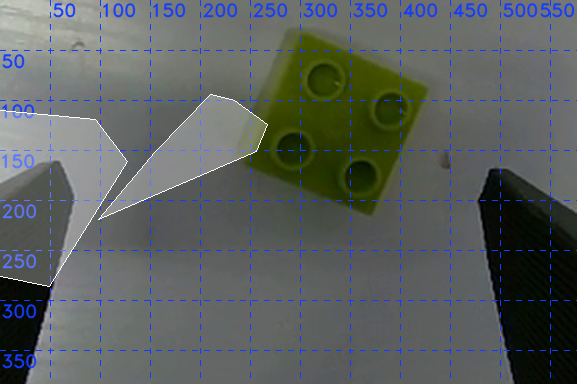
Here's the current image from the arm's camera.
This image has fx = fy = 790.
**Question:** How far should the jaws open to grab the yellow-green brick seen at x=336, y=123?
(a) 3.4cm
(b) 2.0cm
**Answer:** (a) 3.4cm

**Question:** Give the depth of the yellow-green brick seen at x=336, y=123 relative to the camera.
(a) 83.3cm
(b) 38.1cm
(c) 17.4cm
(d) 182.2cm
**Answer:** (c) 17.4cm

